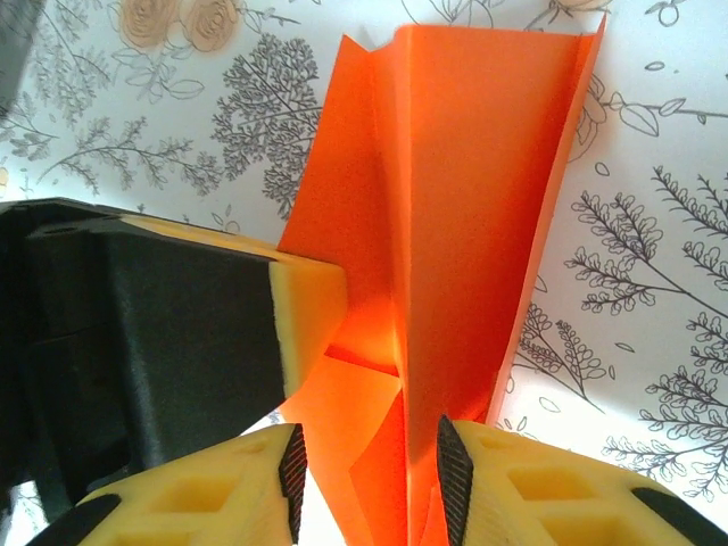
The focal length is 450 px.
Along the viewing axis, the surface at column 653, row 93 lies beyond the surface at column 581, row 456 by 4.9 cm.
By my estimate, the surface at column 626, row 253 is 12.4 cm from the camera.
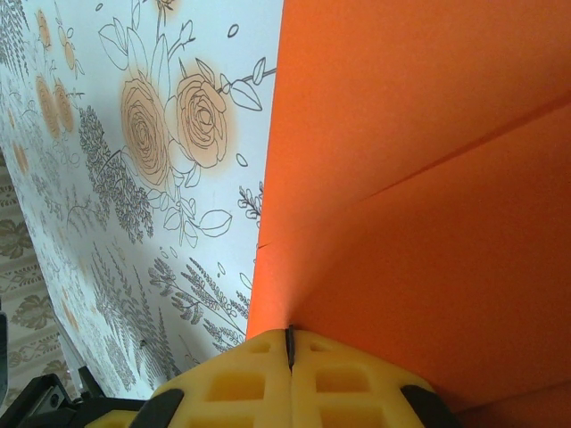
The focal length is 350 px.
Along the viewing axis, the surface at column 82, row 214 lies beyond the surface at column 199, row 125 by 13.6 cm.
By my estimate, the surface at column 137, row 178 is 14.5 cm from the camera.
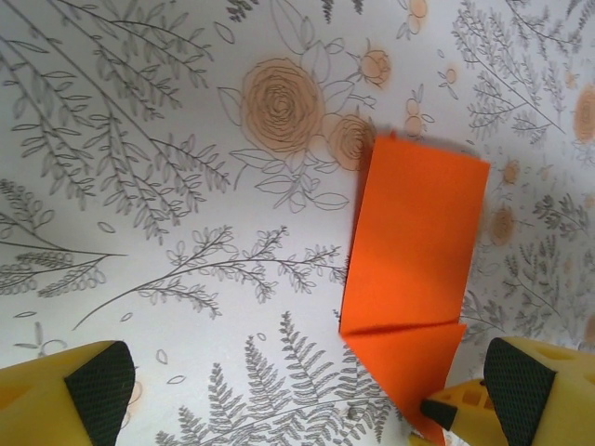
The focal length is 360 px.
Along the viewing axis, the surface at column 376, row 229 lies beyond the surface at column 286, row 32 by 3.9 cm.
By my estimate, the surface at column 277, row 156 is 15.6 cm from the camera.
